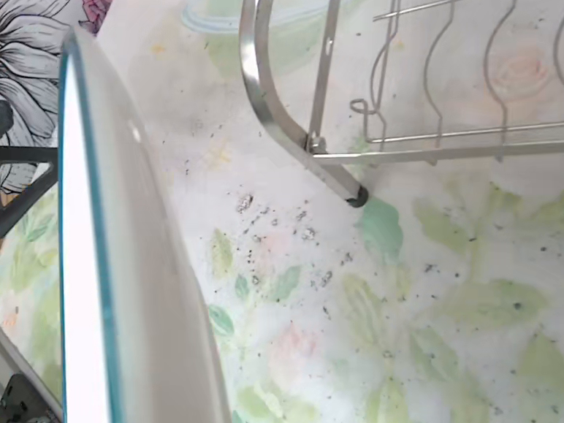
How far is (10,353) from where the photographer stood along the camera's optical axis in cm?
53.5

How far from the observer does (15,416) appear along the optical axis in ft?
1.573

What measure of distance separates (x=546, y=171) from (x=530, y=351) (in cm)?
9.7

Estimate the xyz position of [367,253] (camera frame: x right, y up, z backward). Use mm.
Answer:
(56, -27, -354)

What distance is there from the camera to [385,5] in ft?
1.312

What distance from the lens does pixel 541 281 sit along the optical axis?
297 mm

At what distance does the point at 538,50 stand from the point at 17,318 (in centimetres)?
57.1

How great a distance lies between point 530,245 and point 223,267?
222 mm

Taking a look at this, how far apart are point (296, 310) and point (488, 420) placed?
0.134 m

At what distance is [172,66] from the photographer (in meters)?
0.529

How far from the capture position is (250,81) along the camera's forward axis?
0.261m

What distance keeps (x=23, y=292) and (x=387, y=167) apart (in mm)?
457

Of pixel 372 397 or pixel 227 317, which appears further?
pixel 227 317

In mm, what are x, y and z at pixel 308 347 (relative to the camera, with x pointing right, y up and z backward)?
(16, -89, -357)

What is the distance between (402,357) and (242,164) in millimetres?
199

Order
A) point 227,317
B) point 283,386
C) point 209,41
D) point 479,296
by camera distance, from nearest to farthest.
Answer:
point 479,296, point 283,386, point 227,317, point 209,41

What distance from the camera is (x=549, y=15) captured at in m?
0.331

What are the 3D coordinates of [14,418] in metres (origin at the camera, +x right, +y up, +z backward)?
(-0.275, -0.196, -0.479)

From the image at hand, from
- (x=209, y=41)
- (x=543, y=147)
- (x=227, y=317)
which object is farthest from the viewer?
(x=209, y=41)

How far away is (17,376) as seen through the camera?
1.662ft

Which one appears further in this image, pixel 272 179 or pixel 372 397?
pixel 272 179

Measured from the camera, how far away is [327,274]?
0.365 metres

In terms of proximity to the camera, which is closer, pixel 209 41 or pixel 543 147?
pixel 543 147
